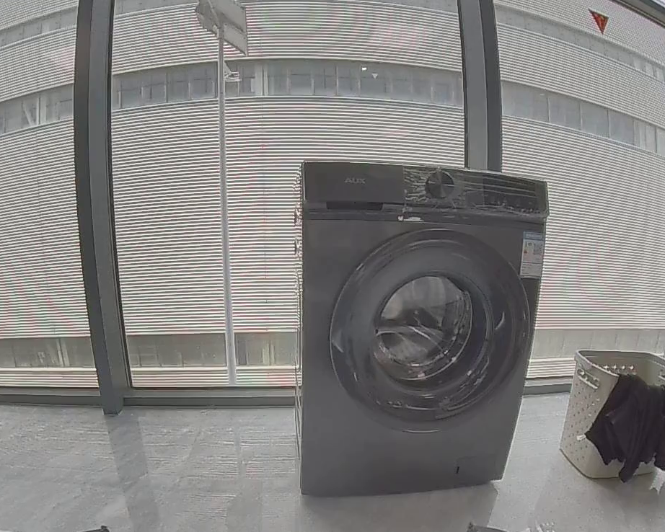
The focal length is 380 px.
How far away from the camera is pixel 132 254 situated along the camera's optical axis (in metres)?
1.391

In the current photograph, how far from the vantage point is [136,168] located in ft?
4.487

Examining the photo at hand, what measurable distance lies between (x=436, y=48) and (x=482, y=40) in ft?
0.642

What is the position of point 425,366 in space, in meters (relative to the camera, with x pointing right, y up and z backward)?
(0.237, -0.245, -0.913)

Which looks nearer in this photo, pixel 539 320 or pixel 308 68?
pixel 308 68

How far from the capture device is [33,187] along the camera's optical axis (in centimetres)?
129.2

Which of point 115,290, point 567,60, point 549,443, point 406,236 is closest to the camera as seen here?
point 406,236

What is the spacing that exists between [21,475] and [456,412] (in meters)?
1.327

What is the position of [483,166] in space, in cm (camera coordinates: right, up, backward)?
(57.8, 39.1, -142.3)

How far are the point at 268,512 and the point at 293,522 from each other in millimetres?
76

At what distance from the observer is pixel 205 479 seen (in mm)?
926

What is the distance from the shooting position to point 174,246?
1.413 meters

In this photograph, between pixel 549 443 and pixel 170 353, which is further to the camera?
pixel 170 353

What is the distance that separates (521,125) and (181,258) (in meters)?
1.528

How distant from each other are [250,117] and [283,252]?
21.34 inches

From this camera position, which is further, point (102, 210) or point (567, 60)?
point (567, 60)

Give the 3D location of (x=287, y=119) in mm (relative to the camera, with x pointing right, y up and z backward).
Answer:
(-162, 569, -1428)

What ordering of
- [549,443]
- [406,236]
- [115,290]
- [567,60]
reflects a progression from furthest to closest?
[567,60], [115,290], [549,443], [406,236]

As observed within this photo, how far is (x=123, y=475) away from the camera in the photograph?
89.6cm

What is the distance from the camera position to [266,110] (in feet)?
4.638

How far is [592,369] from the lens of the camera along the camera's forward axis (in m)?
1.013

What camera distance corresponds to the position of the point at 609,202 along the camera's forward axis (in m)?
1.663

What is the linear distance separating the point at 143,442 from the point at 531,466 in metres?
1.325
